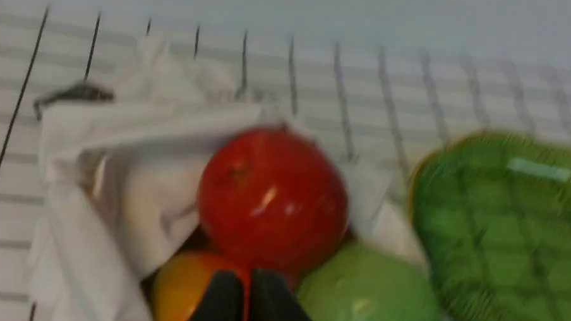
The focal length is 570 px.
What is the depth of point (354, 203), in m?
0.324
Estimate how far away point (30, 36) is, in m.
0.505
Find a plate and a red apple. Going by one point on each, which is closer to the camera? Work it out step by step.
Plate: at (524, 205), depth ~ 49.2 cm
Red apple: at (271, 191), depth ~ 27.5 cm
Depths: 27.5 < 49.2
Closer to the camera: red apple
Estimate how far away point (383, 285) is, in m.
0.280
